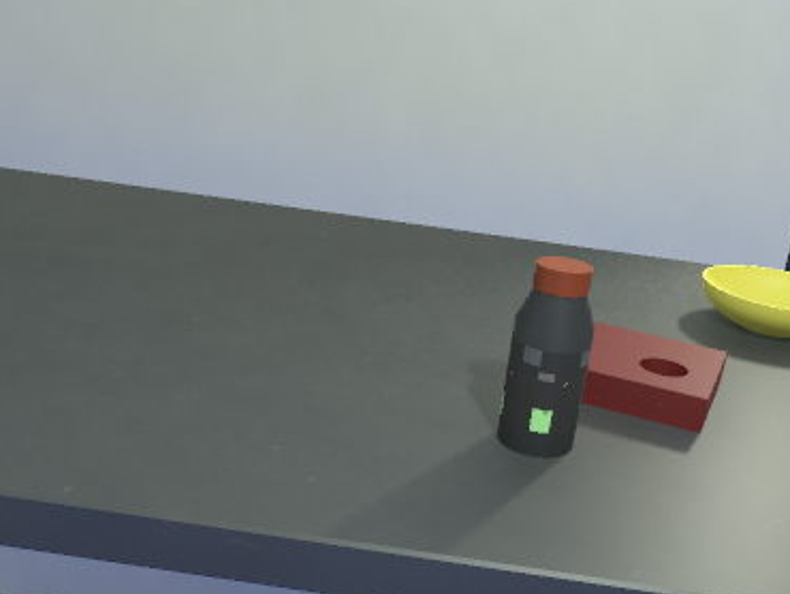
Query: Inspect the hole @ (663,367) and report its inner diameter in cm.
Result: 3.1
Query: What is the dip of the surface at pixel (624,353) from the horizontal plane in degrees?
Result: 0
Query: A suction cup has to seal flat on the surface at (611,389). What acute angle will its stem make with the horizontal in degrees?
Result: 1
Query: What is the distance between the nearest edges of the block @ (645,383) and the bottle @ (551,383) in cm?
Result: 4.8
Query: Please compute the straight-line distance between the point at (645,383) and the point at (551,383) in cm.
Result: 10.0
